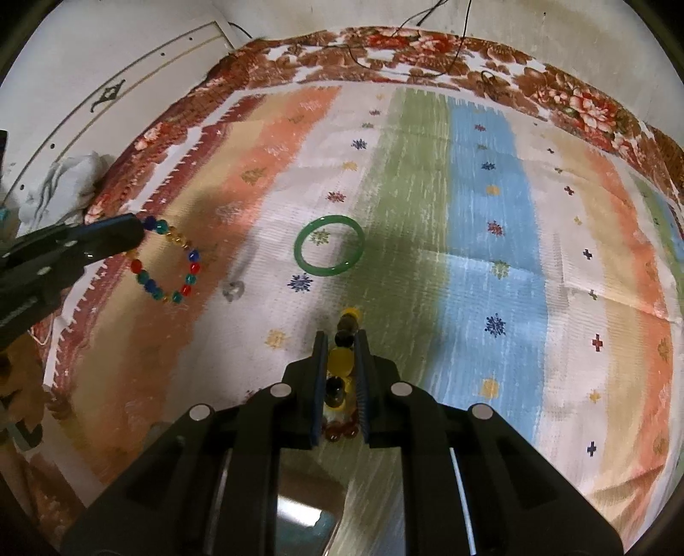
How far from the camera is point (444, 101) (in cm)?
40.2

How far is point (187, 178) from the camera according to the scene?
0.372m

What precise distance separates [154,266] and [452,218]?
1.233ft

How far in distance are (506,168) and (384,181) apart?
190 mm

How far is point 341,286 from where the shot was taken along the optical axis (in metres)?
0.245

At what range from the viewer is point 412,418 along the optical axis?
0.065 metres

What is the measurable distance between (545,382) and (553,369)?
17 mm

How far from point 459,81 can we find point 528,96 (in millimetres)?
202

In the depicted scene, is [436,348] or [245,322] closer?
[436,348]

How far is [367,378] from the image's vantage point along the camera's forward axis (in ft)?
0.282

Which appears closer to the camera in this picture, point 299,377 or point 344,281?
point 299,377

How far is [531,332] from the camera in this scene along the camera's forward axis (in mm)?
199

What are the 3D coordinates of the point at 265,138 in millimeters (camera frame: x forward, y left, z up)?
(389, 131, 235)

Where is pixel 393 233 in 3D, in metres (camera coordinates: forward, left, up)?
(0.269, -0.054, 0.045)

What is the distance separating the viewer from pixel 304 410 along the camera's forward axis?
0.073 meters

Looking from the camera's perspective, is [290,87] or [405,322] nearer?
[405,322]

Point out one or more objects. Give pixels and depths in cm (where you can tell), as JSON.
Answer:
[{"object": "multicoloured bead bracelet", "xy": [169, 261]}, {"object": "striped cloth", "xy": [491, 239], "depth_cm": 25.2}]

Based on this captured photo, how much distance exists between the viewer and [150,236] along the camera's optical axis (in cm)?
31.3
